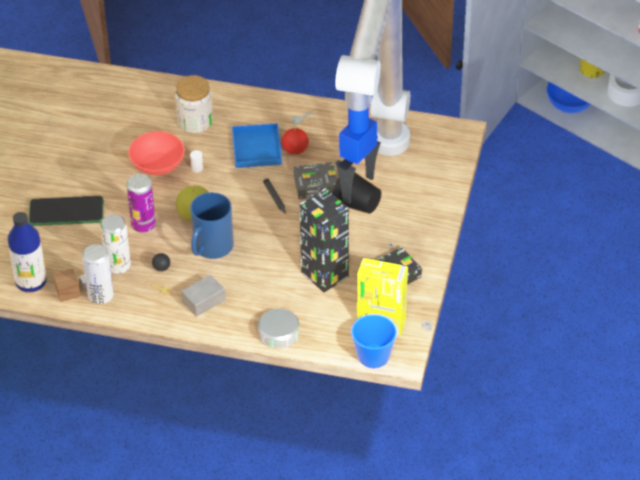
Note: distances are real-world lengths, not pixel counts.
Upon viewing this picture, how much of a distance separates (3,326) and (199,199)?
106.1cm

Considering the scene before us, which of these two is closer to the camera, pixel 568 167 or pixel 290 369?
pixel 290 369

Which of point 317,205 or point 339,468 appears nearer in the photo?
point 317,205

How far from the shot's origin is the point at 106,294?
4234 mm

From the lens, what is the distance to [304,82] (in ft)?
18.914

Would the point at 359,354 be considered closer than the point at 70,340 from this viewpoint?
Yes

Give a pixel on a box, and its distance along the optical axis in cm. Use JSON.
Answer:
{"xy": [383, 291], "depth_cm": 410.0}

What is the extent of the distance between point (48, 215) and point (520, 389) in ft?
4.269

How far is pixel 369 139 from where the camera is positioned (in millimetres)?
4114

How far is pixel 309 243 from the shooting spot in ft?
13.795

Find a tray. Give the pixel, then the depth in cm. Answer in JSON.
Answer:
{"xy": [256, 145], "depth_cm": 456.1}

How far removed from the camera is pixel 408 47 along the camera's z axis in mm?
5860

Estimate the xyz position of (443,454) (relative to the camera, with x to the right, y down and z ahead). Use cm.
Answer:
(29.4, 51.1, 488.4)

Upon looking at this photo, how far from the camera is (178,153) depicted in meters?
4.526

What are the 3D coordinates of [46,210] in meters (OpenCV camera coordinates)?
(-0.591, -0.064, 4.425)

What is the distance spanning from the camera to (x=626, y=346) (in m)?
5.104

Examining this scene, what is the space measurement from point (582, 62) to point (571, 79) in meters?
0.056

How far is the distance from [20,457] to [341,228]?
1.180 meters

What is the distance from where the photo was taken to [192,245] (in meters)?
4.266
